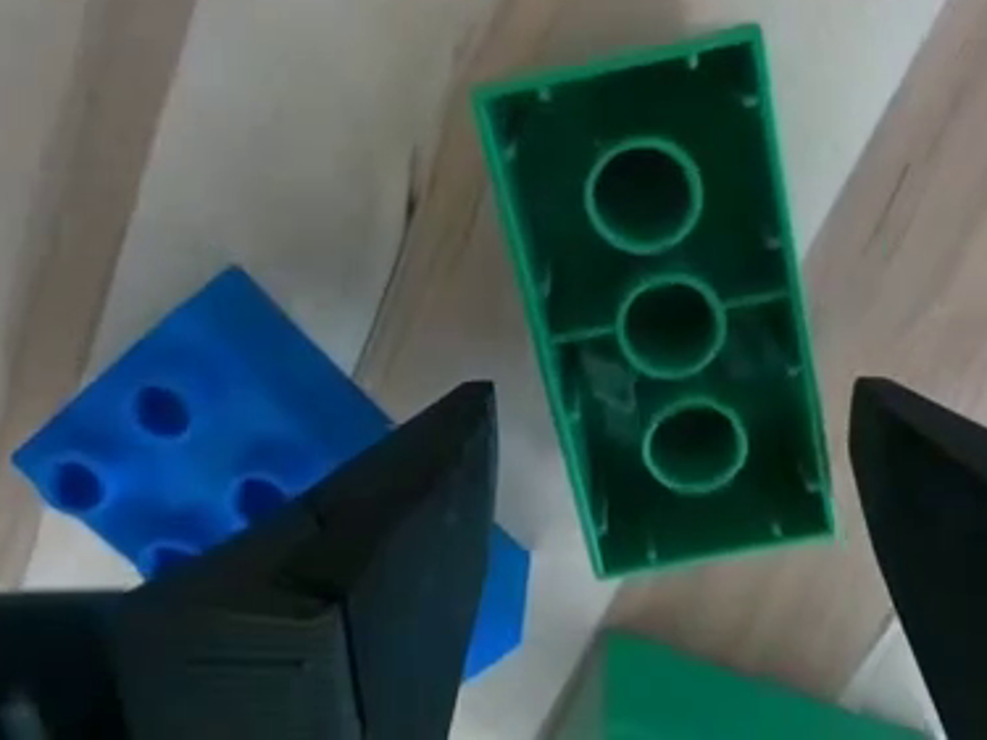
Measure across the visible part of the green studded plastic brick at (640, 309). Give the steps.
True size ≈ 3.1 cm
Edge pixels: (533, 331), (799, 278)
Size in the image = √((799 - 533)² + (331 - 278)²) = 271 px
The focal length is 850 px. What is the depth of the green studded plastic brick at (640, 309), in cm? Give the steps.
Distance from the camera = focal length · true size / size in the image = 850 · 3.1 / 271 = 9.7 cm
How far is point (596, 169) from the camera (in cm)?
9.5
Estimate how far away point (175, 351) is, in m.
0.10
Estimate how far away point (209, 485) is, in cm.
10.6
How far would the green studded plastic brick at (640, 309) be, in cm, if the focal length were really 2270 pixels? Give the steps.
Distance from the camera = focal length · true size / size in the image = 2270 · 3.1 / 271 = 26.0 cm
